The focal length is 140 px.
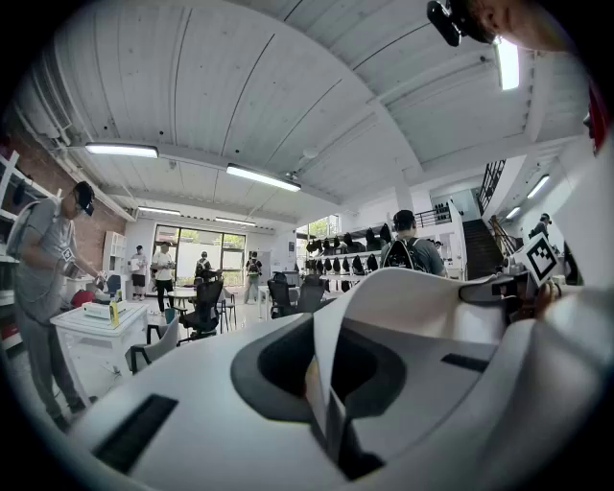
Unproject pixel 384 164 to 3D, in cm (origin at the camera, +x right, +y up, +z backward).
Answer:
(129.1, 136.2, -213.8)

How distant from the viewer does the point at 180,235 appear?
149.94 inches

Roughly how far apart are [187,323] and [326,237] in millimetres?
2760

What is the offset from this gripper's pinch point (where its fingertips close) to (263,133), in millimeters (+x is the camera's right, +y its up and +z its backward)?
(-602, 1488, -1461)

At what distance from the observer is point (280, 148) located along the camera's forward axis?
6.090 ft

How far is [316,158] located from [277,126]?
79.6cm

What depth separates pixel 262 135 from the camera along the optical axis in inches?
63.08

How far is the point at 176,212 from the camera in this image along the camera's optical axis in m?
2.946

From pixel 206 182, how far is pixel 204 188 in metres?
0.261

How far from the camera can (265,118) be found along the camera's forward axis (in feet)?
4.421

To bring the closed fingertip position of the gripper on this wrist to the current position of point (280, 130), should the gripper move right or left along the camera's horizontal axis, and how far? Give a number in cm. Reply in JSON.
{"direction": "left", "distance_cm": 36.9}

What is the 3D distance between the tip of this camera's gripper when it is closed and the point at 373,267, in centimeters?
216.4

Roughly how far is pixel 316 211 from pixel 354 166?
6.841ft

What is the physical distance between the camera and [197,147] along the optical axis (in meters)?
1.569

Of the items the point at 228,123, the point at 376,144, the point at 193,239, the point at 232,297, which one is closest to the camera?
the point at 228,123

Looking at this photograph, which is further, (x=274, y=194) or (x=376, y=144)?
(x=274, y=194)

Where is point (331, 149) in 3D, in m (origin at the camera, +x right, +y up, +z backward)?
(0.329, 1.387, -1.885)

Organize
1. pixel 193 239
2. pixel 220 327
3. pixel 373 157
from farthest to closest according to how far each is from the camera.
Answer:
pixel 193 239 > pixel 220 327 > pixel 373 157

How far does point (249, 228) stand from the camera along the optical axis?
4956 mm

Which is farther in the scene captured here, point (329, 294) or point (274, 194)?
point (274, 194)

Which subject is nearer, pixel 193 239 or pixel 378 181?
pixel 378 181

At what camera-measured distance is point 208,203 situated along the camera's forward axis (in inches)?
128.65

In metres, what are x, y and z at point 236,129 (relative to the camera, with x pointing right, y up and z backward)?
(-0.921, 1.449, -1.443)

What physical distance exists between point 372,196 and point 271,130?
2.254 meters

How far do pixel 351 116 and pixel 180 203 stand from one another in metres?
3.988

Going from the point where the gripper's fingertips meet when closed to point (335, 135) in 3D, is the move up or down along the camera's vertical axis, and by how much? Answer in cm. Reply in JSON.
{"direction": "up", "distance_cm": 148.9}

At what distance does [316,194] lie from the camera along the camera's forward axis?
2965 millimetres
